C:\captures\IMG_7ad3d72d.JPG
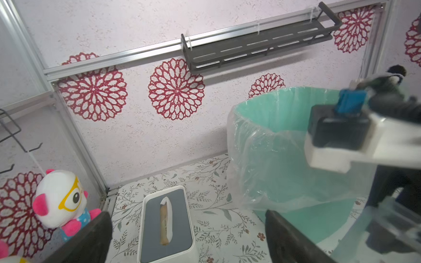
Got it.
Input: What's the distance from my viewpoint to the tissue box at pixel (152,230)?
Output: ~36.4cm.
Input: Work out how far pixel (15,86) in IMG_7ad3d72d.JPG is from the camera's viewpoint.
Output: ~32.9cm.
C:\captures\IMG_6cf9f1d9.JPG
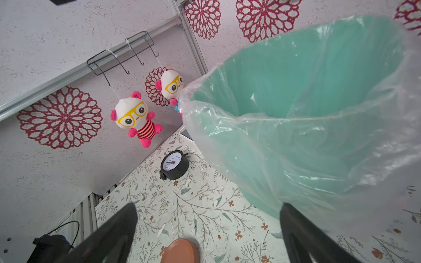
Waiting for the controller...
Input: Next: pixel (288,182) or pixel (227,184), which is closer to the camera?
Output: Pixel (288,182).
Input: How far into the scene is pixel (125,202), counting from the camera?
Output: ~49.6cm.
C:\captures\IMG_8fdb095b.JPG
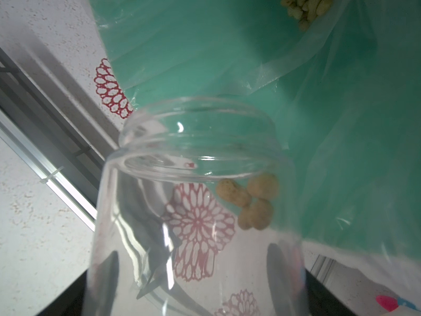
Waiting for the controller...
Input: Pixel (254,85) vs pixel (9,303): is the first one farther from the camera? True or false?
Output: False.
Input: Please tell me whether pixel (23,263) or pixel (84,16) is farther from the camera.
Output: Pixel (84,16).
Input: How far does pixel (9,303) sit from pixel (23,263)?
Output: ~6.6cm.
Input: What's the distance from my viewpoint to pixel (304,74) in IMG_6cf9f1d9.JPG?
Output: ~26.5cm.
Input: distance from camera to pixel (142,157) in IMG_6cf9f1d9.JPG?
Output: ~71.0cm.
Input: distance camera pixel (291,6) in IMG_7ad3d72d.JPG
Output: ~57.8cm.
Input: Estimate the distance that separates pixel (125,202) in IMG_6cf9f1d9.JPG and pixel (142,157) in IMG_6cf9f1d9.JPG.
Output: ~24.3cm.
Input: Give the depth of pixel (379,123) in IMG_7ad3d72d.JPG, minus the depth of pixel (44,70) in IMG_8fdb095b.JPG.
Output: -23.8cm.
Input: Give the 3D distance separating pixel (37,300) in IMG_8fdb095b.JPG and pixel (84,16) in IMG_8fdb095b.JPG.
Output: ~56.7cm.
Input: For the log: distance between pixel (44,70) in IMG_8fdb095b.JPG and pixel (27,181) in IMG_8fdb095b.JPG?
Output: ~22.0cm.
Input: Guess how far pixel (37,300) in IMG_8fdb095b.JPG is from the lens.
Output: ~31.4cm.
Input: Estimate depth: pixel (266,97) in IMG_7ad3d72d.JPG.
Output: ~40.4cm.
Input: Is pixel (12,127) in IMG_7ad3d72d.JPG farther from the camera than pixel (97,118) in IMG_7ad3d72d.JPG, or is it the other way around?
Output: Pixel (97,118) in IMG_7ad3d72d.JPG.
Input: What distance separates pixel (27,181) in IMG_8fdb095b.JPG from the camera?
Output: ~32.0cm.
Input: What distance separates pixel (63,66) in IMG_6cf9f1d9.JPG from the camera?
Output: ~48.1cm.
